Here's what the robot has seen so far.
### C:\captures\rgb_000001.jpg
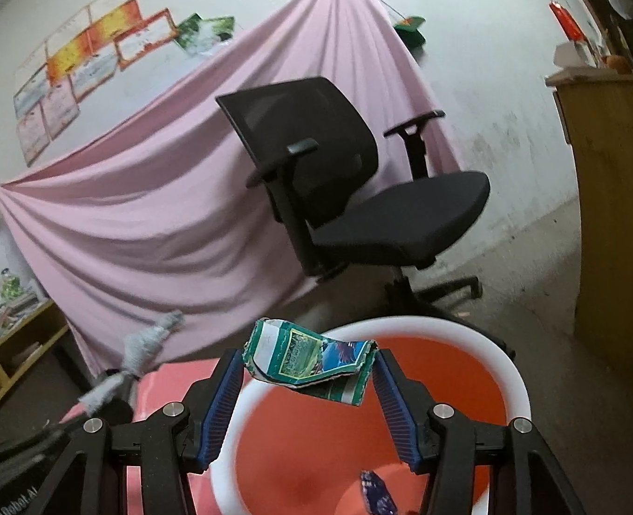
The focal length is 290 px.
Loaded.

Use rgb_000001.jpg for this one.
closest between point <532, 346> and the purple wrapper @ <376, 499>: the purple wrapper @ <376, 499>
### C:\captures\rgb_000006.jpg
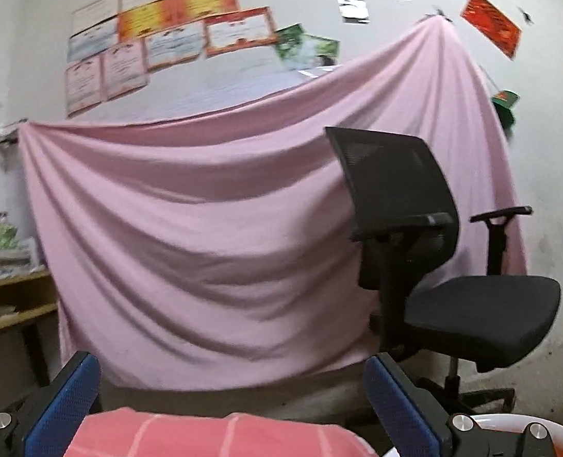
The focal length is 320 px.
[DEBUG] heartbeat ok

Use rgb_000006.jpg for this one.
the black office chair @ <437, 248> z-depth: 92 centimetres
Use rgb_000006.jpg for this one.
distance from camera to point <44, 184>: 96 centimetres
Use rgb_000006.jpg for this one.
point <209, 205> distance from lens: 102 centimetres
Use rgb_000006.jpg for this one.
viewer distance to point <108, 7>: 108 centimetres
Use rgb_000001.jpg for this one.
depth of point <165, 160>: 88 centimetres
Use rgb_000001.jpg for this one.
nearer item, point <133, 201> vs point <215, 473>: point <215, 473>
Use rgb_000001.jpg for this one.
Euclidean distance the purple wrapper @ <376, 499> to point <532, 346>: 69 centimetres
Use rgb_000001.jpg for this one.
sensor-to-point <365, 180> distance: 96 centimetres
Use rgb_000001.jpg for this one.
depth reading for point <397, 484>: 33 centimetres
